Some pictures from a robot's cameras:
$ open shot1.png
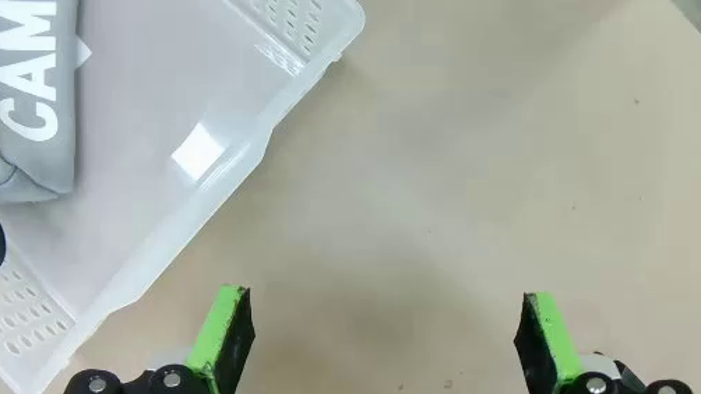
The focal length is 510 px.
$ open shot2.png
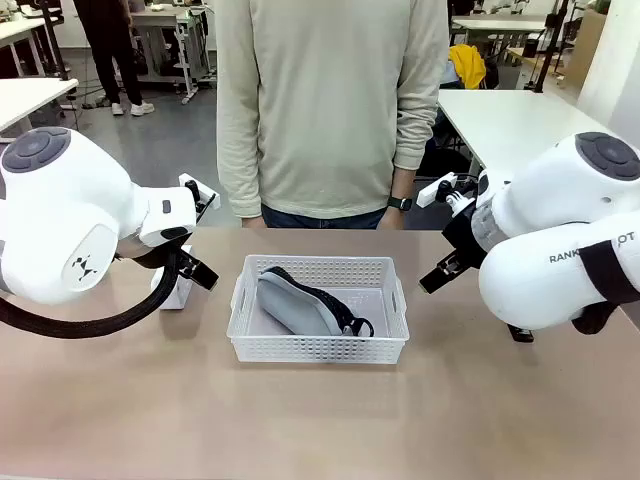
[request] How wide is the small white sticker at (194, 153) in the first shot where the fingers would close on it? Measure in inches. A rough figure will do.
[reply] 1 inch
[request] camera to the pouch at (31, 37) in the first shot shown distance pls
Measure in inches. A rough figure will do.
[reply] 9 inches
